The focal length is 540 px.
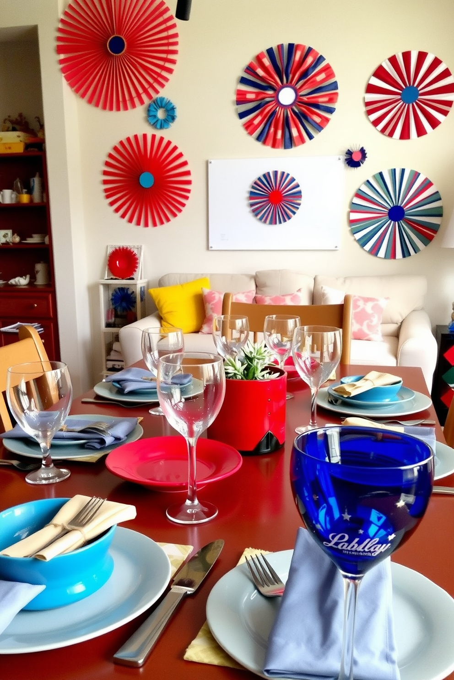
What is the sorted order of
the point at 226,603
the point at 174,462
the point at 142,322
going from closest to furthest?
1. the point at 226,603
2. the point at 174,462
3. the point at 142,322

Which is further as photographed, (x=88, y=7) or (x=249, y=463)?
(x=88, y=7)

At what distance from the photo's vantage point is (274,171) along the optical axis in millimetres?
3844

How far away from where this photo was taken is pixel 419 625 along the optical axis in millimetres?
459

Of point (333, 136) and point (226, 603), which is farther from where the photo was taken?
point (333, 136)

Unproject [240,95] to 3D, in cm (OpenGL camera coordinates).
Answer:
(9, 173, -381)

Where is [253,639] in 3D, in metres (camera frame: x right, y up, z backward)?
(0.02, -0.25, -0.45)

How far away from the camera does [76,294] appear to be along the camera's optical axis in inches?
158

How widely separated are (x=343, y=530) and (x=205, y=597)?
240mm

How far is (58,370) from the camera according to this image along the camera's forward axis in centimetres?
82

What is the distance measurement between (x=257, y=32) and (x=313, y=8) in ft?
1.29

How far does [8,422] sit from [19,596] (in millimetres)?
868

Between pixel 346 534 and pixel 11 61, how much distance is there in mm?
4816

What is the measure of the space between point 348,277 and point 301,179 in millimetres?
783

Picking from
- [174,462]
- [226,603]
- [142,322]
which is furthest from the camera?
[142,322]

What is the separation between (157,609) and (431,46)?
4003 mm

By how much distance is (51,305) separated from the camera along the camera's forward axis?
405 centimetres

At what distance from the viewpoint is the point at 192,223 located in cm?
403

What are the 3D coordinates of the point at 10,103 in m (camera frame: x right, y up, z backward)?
(-1.73, 1.88, -4.29)

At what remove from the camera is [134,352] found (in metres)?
3.35

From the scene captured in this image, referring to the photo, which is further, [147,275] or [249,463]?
[147,275]

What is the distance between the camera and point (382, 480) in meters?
0.34

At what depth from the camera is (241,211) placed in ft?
12.9
